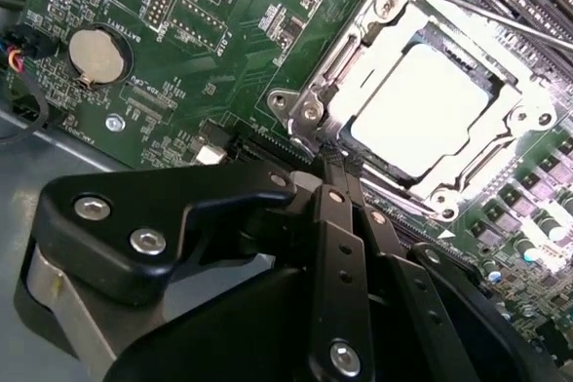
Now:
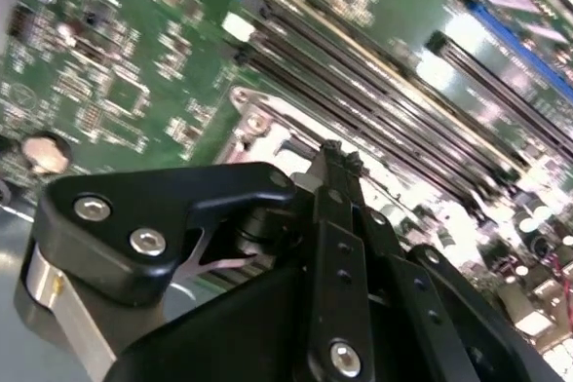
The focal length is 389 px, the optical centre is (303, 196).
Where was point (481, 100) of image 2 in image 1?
out of view
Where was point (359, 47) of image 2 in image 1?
out of view
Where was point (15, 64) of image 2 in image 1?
out of view
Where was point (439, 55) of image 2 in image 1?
out of view
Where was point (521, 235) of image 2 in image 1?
out of view
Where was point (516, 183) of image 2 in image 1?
out of view
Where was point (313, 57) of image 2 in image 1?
out of view
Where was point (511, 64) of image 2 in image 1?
out of view
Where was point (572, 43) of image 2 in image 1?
out of view
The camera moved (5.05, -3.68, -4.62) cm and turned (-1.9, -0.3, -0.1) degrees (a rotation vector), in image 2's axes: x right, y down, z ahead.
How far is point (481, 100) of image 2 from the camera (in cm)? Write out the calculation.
Match in image 1: out of view, so can't triangulate
Depth ≈ 17.4 cm
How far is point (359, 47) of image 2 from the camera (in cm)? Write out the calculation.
Match in image 1: out of view, so can't triangulate
Depth ≈ 16.2 cm
